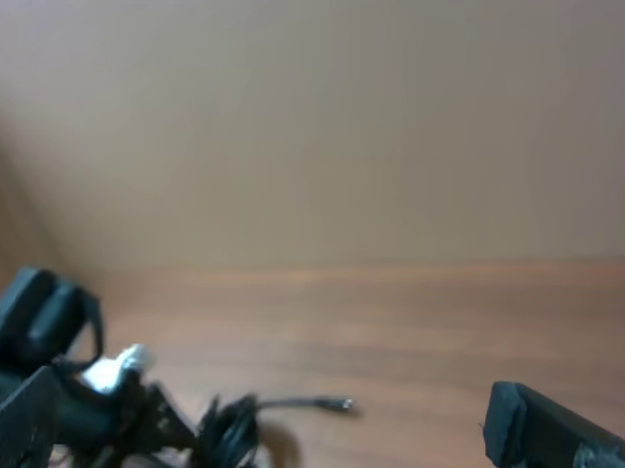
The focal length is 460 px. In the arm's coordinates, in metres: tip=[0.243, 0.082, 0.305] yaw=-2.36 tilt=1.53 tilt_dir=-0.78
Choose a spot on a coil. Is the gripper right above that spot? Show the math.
Coil: pixel (230, 436)
Going straight down, the gripper lands: below the picture
Offset right in the picture ≈ -0.136 m
Offset up in the picture ≈ 0.232 m
Picture right, in the arm's axes = (cos(yaw), sin(yaw)) = (cos(-2.36), sin(-2.36)) = (-0.710, -0.704)
Picture up, in the arm's axes = (-sin(yaw), cos(yaw)) = (0.704, -0.710)
Move = offset right × picture right + offset up × picture up = -0.136 × (-0.710, -0.704) + 0.232 × (0.704, -0.710) = (0.260, -0.069) m
New position = tip + move = (0.243, 0.082) + (0.260, -0.069) = (0.503, 0.013) m
Distance to move = √(0.260² + (-0.069)²) = 0.269 m
Lined up (within 0.02 m)? 0.269 ≥ 0.02, so no
